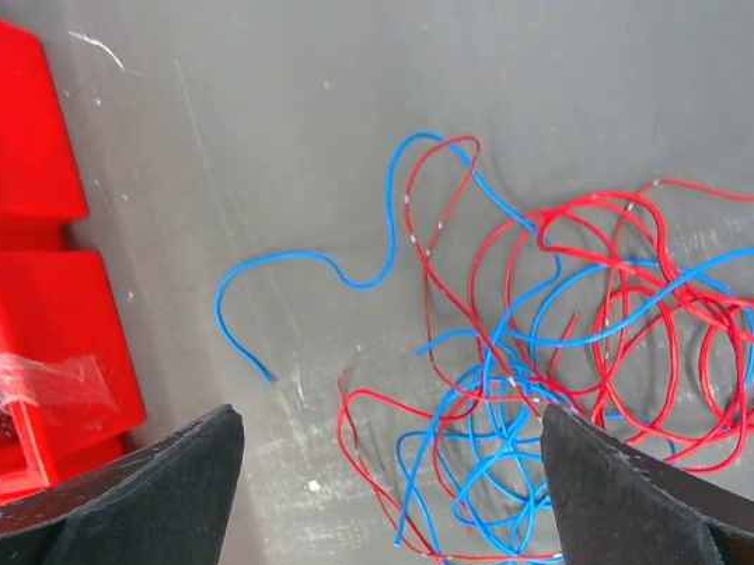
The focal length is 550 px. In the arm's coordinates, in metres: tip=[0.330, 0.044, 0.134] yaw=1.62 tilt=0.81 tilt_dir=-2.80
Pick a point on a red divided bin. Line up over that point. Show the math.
Red divided bin: at (42, 295)
Spot straight below the gripper: (466, 358)
Gap right in the image ≈ -0.201 m
Gap up in the image ≈ 0.029 m
Image right, in the arm's axes = (cos(yaw), sin(yaw)) = (cos(1.62), sin(1.62)) = (-0.049, 0.999)
Image up, in the arm's axes = (-sin(yaw), cos(yaw)) = (-0.999, -0.049)
Move = gap right × image right + gap up × image up = -0.201 × (-0.049, 0.999) + 0.029 × (-0.999, -0.049) = (-0.019, -0.202) m
New position = tip + move = (0.330, 0.044) + (-0.019, -0.202) = (0.311, -0.158) m
Length of the move = √((-0.019)² + (-0.202)²) = 0.203 m
Lined up before the move (within 0.02 m)? 0.203 ≥ 0.02, so no
